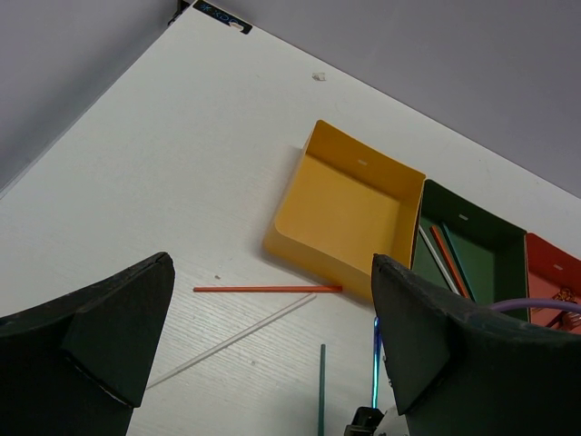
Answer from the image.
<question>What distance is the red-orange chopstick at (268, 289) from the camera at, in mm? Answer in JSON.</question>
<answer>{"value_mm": 434}</answer>
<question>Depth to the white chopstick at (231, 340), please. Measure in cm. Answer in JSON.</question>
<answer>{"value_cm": 39.5}</answer>
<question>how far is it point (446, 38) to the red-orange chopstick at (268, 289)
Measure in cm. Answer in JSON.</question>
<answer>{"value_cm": 51.4}</answer>
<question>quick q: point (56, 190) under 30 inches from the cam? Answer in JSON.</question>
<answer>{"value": true}</answer>
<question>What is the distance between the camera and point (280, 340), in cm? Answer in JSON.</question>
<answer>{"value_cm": 41.2}</answer>
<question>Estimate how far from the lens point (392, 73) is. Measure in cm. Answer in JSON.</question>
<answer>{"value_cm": 67.1}</answer>
